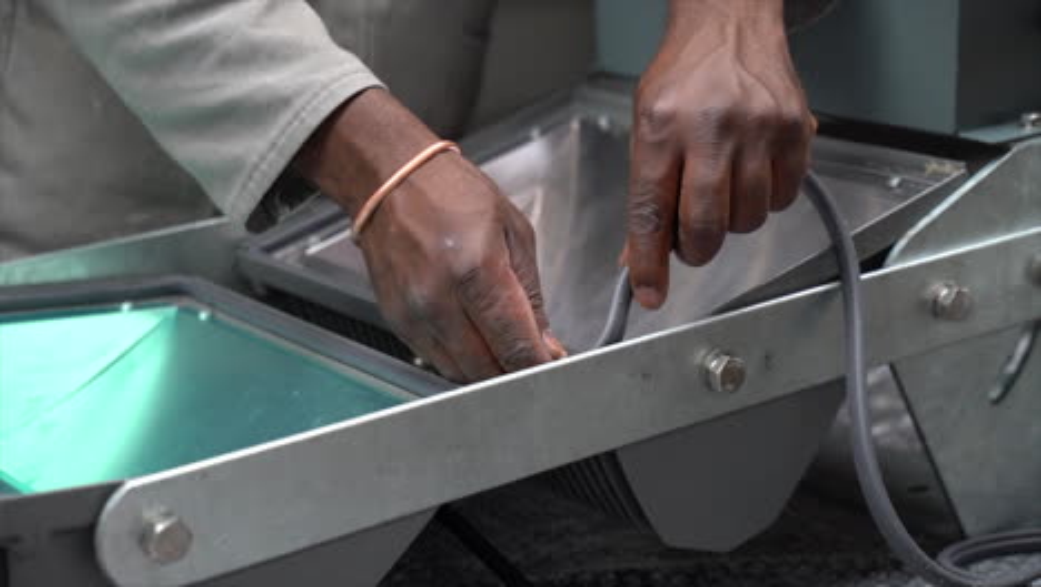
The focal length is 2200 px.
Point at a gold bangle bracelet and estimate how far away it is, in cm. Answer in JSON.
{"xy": [397, 183], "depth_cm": 108.6}
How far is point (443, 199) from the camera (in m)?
1.07
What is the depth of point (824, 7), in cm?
132.9
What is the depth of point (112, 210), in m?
1.43
